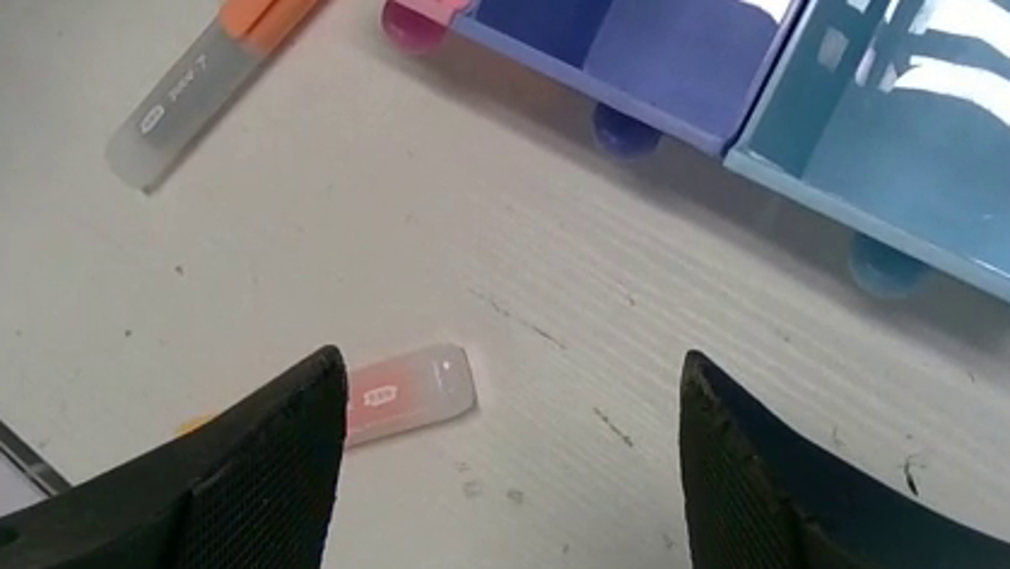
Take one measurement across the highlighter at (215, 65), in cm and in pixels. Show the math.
Actual size: about 2.2 cm
Edges: (193, 45), (239, 87)
Size in pixels = sqrt((239 - 193)^2 + (87 - 45)^2) = 62 px
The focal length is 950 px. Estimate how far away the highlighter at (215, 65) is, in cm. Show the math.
Depth = focal length * actual size / size in pixels = 950 * 2.2 / 62 = 33.7 cm
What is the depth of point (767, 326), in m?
0.270
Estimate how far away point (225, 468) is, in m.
0.095
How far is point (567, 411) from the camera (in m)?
0.293
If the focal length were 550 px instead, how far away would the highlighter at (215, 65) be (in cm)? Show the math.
Depth = focal length * actual size / size in pixels = 550 * 2.2 / 62 = 19.5 cm
